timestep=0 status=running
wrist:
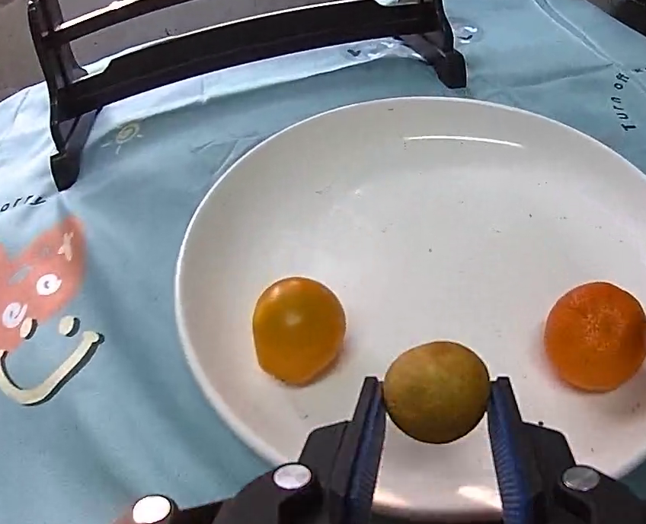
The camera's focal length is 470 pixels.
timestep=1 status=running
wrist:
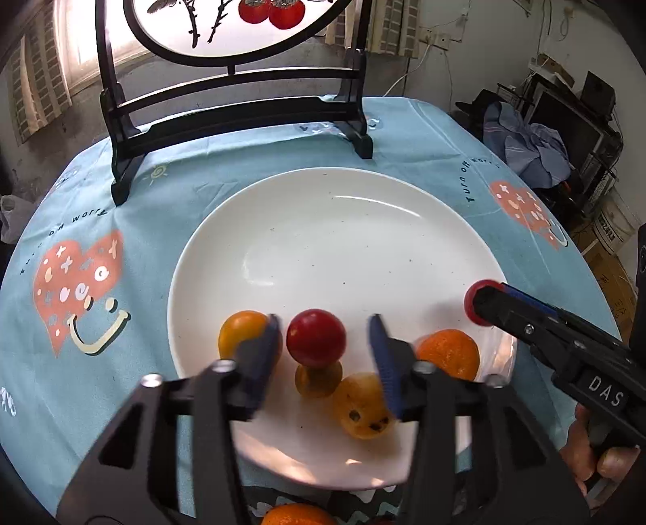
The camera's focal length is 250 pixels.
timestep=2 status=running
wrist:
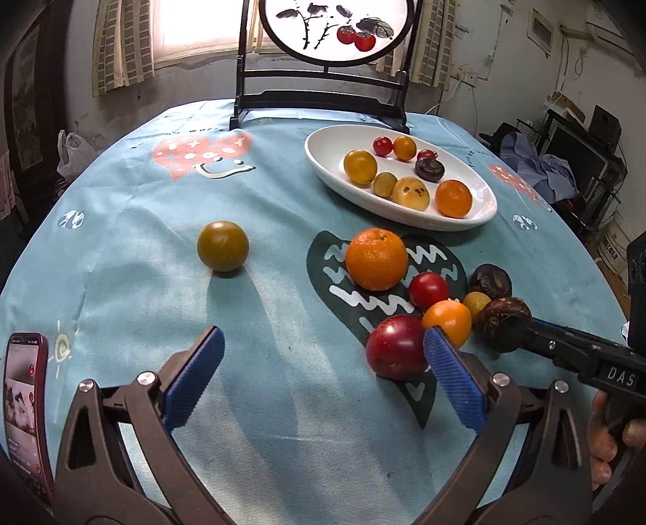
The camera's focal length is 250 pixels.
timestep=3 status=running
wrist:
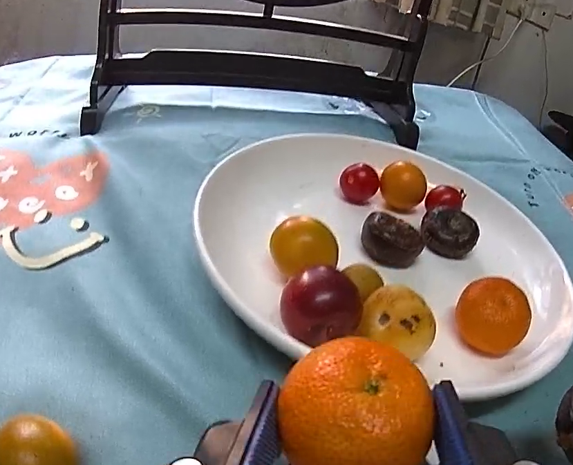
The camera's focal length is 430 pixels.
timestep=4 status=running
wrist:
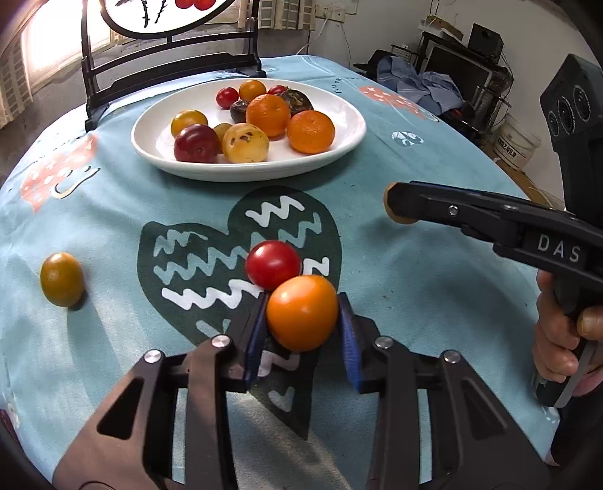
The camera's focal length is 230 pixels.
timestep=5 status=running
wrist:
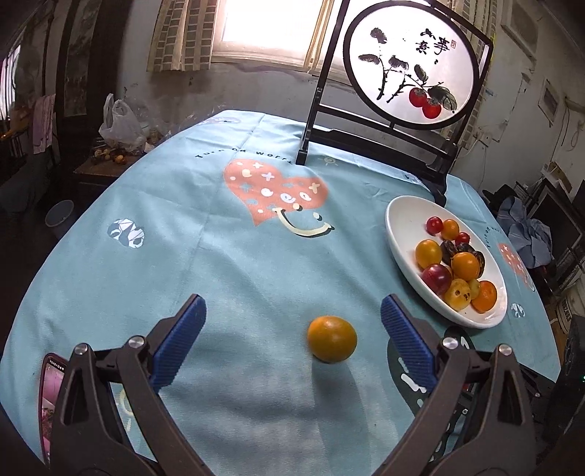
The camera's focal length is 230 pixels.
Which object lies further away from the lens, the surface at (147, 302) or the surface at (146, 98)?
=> The surface at (146, 98).
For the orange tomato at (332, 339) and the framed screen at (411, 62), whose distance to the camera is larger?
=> The framed screen.
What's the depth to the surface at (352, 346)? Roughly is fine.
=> 15cm.
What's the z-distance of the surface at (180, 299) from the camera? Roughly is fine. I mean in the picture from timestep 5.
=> 17cm.
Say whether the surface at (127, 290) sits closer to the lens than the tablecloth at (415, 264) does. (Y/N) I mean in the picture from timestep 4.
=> Y.
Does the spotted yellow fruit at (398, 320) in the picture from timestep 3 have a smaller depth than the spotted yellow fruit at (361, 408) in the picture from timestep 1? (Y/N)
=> N.
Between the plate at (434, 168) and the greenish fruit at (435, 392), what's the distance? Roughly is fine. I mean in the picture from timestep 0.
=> 20cm.
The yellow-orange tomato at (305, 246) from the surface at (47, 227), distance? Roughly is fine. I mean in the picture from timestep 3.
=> 18cm.
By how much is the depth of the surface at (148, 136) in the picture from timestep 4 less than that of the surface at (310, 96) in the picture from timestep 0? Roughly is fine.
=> 19cm.
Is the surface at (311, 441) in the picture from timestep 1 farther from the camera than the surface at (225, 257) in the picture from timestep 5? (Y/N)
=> N.
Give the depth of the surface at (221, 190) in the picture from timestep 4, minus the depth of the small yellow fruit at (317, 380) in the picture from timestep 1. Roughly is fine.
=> 5cm.
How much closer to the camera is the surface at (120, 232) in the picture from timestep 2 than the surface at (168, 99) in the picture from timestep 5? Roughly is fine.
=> 75cm.
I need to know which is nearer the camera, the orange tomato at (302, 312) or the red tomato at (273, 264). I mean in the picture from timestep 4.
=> The orange tomato.
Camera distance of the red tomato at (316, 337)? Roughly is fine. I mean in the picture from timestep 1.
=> 10cm.
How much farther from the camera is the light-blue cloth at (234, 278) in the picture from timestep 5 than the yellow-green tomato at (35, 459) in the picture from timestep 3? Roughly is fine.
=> 8cm.
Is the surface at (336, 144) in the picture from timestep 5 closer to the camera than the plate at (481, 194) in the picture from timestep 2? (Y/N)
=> N.
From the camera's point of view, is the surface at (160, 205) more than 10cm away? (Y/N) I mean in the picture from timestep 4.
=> Y.
